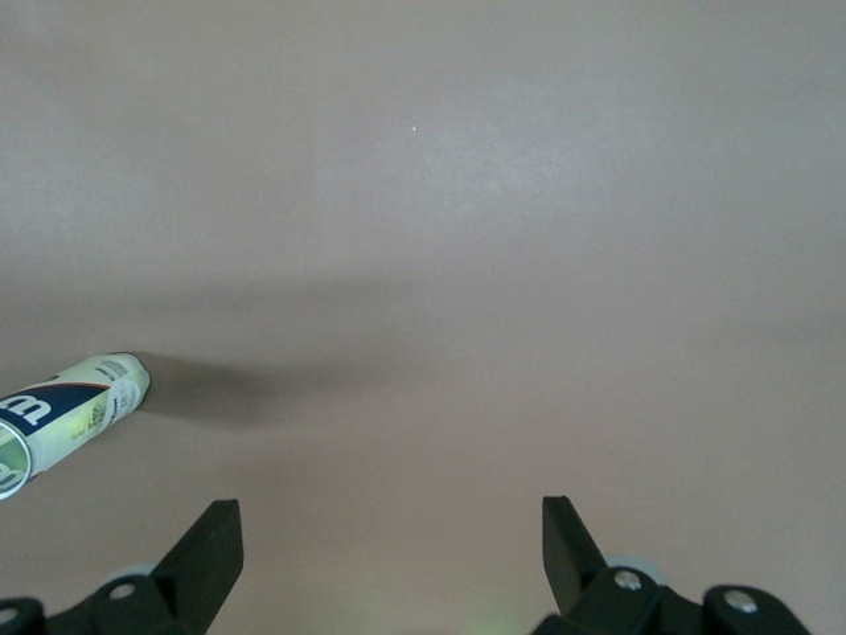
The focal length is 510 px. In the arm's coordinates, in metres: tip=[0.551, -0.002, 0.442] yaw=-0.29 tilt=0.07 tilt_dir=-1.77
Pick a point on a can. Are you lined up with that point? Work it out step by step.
Can: pixel (60, 413)
Going straight down, the gripper lands at: (410, 301)
Gap right in the picture: about -0.316 m
Gap up in the picture: about -0.075 m
Picture right, in the arm's axes = (cos(yaw), sin(yaw)) = (cos(-0.29), sin(-0.29)) = (0.958, -0.286)
Picture up, in the arm's axes = (-sin(yaw), cos(yaw)) = (0.286, 0.958)
Move = gap right * picture right + gap up * picture up = -0.316 * (0.958, -0.286) + (-0.075) * (0.286, 0.958) = (-0.324, 0.019) m
New position = tip + move = (0.551, -0.002) + (-0.324, 0.019) = (0.227, 0.017) m
Distance to move = sqrt((-0.324)^2 + 0.019^2) = 0.325 m
Lined up (within 0.02 m)? 0.325 >= 0.02, so no
